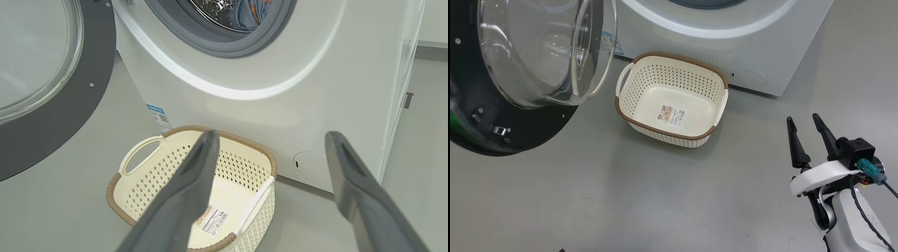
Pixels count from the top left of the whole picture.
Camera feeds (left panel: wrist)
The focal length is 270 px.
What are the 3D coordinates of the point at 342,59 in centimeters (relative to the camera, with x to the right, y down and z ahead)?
(15.8, -9.0, 35.0)

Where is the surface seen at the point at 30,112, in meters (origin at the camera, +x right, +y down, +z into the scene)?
(-0.307, -0.022, 0.471)

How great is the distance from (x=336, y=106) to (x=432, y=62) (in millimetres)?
740

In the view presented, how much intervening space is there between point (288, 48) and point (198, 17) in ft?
0.77

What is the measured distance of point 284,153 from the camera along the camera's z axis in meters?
0.54

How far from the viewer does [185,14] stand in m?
0.55

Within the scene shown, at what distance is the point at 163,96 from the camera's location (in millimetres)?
663

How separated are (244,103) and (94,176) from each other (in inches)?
20.13

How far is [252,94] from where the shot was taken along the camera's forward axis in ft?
1.64

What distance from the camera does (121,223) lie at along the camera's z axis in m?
0.64

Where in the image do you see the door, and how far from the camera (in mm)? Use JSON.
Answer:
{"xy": [19, 136], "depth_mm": 456}

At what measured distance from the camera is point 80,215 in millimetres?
687

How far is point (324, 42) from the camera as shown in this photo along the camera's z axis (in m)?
0.36

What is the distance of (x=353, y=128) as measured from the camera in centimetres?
40.7

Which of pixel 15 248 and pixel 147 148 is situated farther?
pixel 147 148

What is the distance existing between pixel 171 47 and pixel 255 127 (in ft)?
0.76

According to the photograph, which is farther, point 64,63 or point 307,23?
point 64,63

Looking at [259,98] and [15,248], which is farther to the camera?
[15,248]
